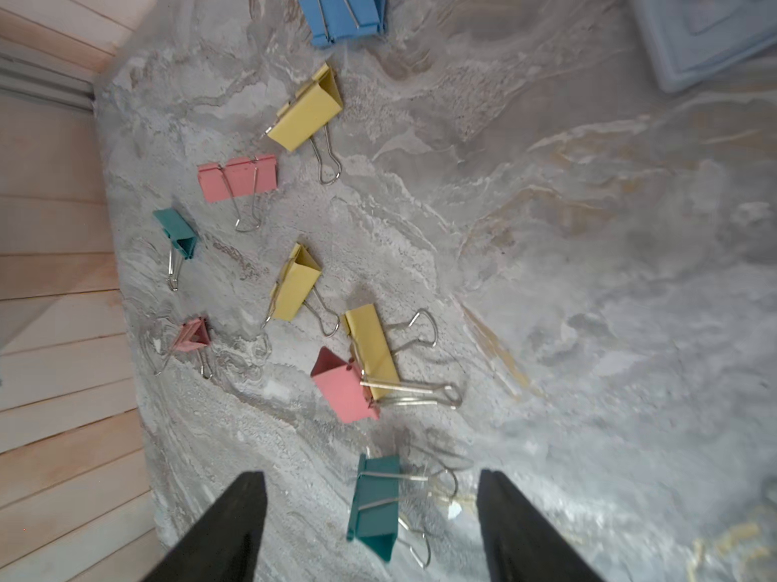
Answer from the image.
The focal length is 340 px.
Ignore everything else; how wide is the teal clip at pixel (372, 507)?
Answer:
about 1.0 inches
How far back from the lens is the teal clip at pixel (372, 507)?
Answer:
about 6.9 inches
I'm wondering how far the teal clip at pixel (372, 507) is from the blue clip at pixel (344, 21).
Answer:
about 9.6 inches
